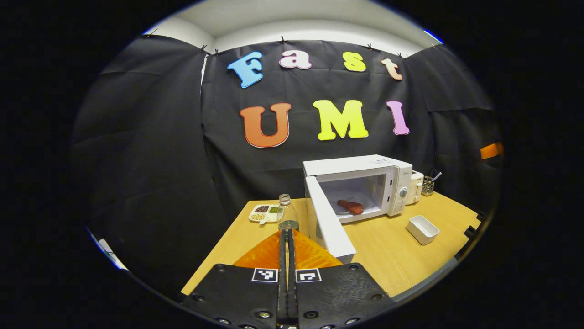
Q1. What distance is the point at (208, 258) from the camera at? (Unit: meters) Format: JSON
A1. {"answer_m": 0.321}

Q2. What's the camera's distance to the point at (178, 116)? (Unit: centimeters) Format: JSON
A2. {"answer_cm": 55.8}

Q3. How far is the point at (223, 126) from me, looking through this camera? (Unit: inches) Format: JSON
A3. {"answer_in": 31.0}

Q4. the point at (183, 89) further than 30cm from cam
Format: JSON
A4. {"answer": true}

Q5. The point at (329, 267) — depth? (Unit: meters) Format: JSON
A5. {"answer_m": 0.068}

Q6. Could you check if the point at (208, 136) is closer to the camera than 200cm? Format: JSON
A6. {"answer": true}

